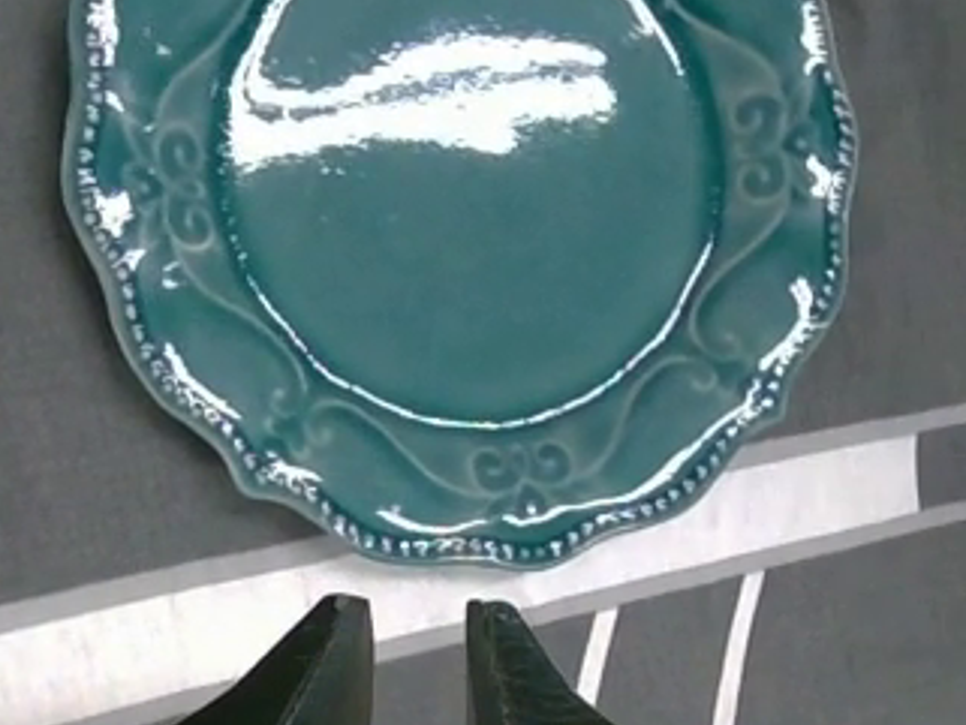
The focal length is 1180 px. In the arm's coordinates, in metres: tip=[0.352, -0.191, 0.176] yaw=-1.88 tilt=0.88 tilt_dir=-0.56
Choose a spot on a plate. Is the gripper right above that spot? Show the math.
Plate: at (464, 160)
Where the gripper would land: (256, 528)
Gap right in the picture: about 0.055 m
Gap up in the picture: about 0.094 m
Picture right, in the arm's axes = (cos(yaw), sin(yaw)) = (cos(-1.88), sin(-1.88)) = (-0.304, -0.953)
Picture up, in the arm's axes = (-sin(yaw), cos(yaw)) = (0.953, -0.304)
Move = gap right * picture right + gap up * picture up = 0.055 * (-0.304, -0.953) + 0.094 * (0.953, -0.304) = (0.073, -0.081) m
Goal = tip + move = (0.352, -0.191) + (0.073, -0.081) = (0.425, -0.272) m
Length of the move = sqrt(0.073^2 + (-0.081)^2) = 0.109 m
Lined up (within 0.02 m)? 0.109 >= 0.02, so no
